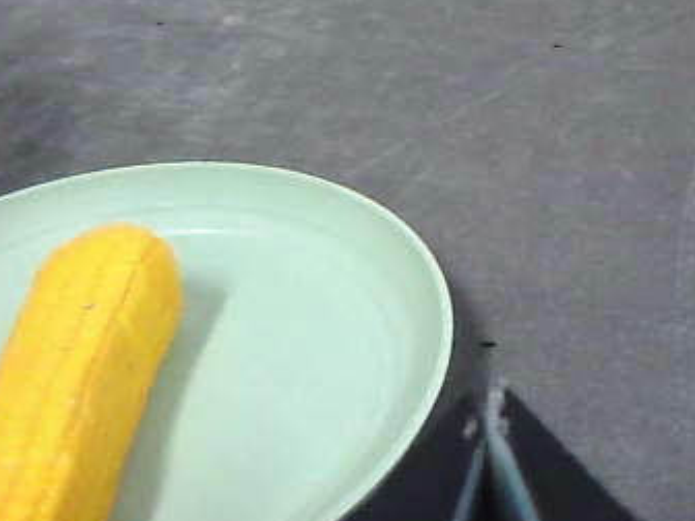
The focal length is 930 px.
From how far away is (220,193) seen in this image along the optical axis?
14.47 inches

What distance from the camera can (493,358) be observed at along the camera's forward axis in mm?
309

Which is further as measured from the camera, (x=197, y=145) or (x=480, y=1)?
(x=480, y=1)

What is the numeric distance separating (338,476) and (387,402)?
1.15 inches

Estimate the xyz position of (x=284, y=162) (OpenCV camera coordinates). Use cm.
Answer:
(-2.8, -4.4, 42.2)

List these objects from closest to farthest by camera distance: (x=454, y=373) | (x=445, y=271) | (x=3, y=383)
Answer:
(x=3, y=383)
(x=454, y=373)
(x=445, y=271)

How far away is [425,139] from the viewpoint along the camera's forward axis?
1.402 ft

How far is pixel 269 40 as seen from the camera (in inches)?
20.74

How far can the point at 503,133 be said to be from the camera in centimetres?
42.7

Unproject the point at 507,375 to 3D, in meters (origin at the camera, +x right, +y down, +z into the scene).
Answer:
(0.052, 0.038, 0.303)

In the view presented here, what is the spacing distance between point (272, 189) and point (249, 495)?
13.1 centimetres

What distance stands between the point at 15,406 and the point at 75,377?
0.016 m

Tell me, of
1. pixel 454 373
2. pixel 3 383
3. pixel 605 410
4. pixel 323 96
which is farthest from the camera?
pixel 323 96

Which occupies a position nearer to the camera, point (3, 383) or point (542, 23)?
point (3, 383)

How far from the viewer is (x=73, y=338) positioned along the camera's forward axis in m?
0.274

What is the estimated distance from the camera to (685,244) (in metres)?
0.346

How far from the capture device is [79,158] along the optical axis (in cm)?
43.6

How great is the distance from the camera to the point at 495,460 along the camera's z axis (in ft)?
0.361

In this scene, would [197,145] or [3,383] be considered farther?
[197,145]

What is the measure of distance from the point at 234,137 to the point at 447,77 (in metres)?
0.115

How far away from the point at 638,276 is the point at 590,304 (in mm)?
26

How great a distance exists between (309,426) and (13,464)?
8.2 centimetres

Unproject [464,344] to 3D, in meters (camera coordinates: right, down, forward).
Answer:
(0.040, 0.029, 0.317)
